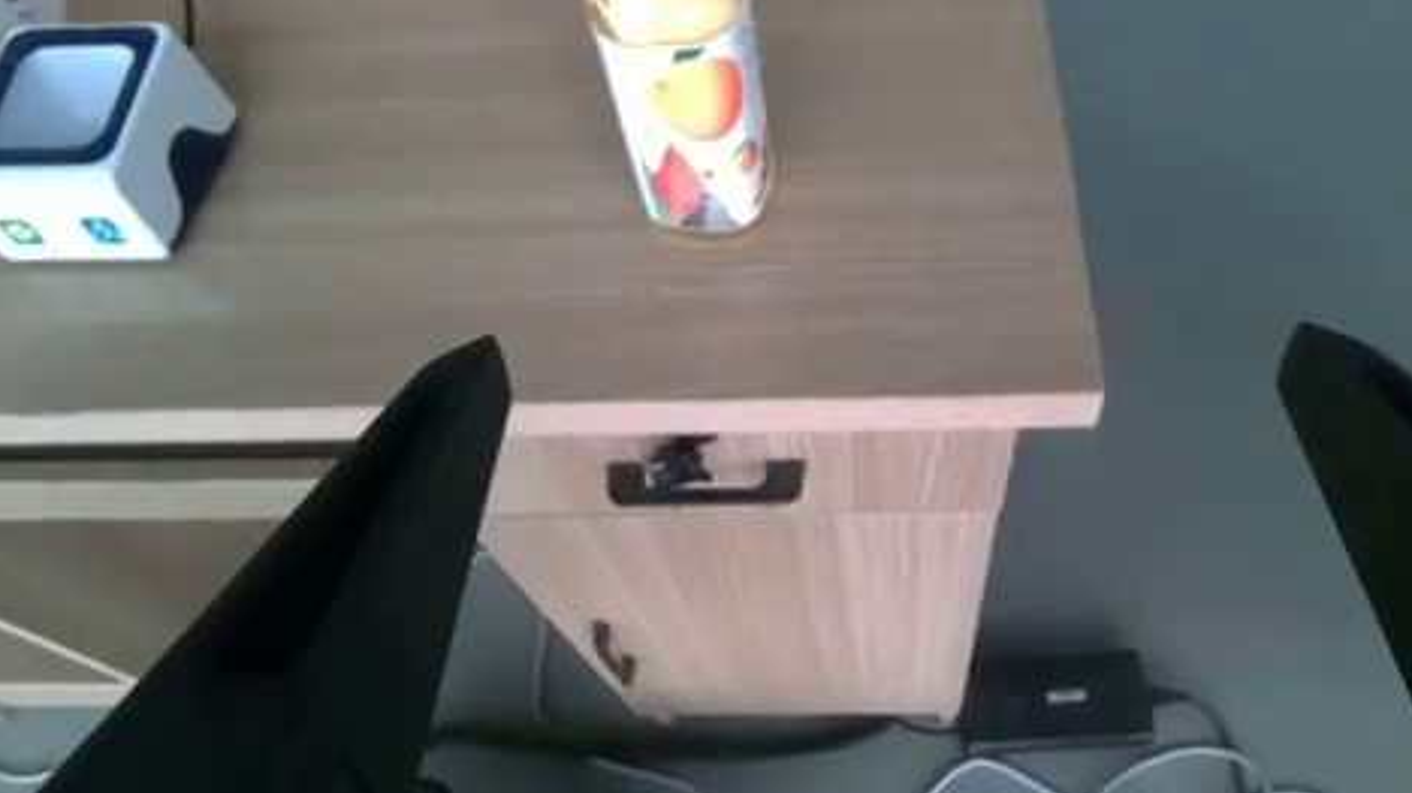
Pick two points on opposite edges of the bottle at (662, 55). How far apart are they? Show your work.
Real size ~ 6.1 cm
Opposite edges: (605, 64), (754, 43)
Apparent size = sqrt((754 - 605)**2 + (64 - 43)**2) = 150 px
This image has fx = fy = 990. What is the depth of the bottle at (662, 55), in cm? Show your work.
Depth = focal length * real size / apparent size = 990 * 6.1 / 150 = 40.3 cm
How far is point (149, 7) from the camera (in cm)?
63.9
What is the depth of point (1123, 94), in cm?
158.9
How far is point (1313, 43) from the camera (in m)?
1.64
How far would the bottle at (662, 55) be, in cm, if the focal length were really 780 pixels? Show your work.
Depth = focal length * real size / apparent size = 780 * 6.1 / 150 = 31.7 cm
